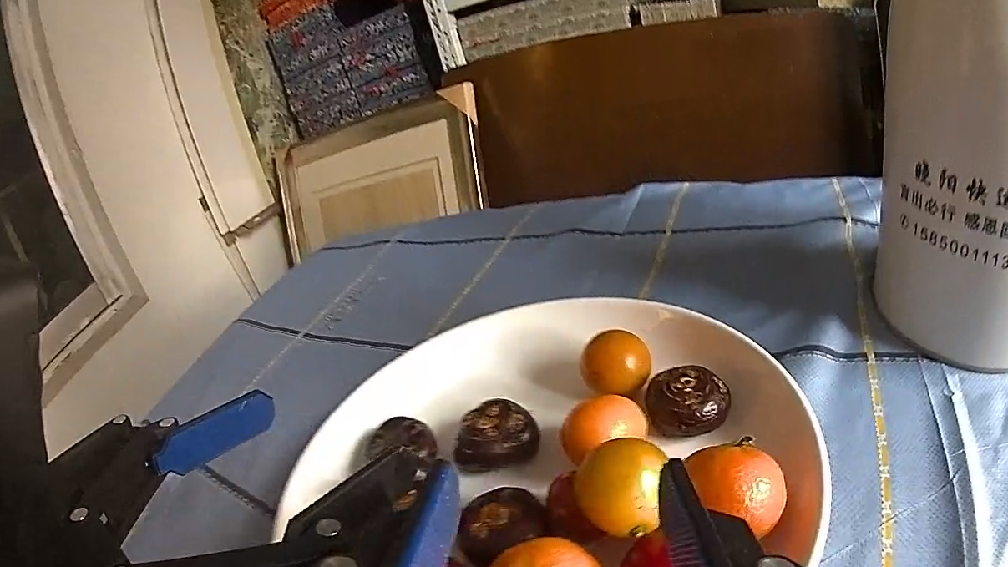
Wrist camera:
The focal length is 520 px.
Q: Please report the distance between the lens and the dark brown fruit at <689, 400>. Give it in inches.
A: 9.3in
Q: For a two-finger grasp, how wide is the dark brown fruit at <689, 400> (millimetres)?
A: 42mm
